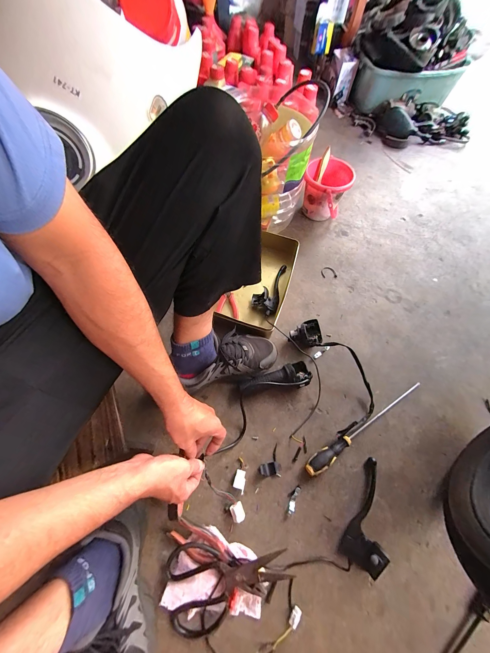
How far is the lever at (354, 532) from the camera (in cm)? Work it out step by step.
Edge pixels: (363, 464), (378, 577)
True size ~ 21.7 cm
Apparent size = sqrt((378 - 363)**2 + (577 - 464)**2) = 114 px
Focal length ~ 240 px
Distance = focal length * true size / apparent size = 240 * 21.7 / 114 = 45.7 cm
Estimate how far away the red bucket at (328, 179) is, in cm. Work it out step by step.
Edge pixels: (339, 158), (307, 218)
True size ~ 21.7 cm
Apparent size = sqrt((339 - 307)**2 + (218 - 158)**2) = 68 px
Distance = focal length * true size / apparent size = 240 * 21.7 / 68 = 76.6 cm
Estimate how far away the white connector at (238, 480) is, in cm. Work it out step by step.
Edge pixels: (244, 471), (240, 493)
True size ~ 4.6 cm
Apparent size = sqrt((244 - 240)**2 + (493 - 471)**2) = 22 px
Distance = focal length * true size / apparent size = 240 * 4.6 / 22 = 50.2 cm
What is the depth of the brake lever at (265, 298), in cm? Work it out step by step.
Edge pixels: (281, 265), (270, 316)
True size ~ 14.4 cm
Apparent size = sqrt((281 - 270)**2 + (316 - 265)**2) = 52 px
Distance = focal length * true size / apparent size = 240 * 14.4 / 52 = 66.5 cm
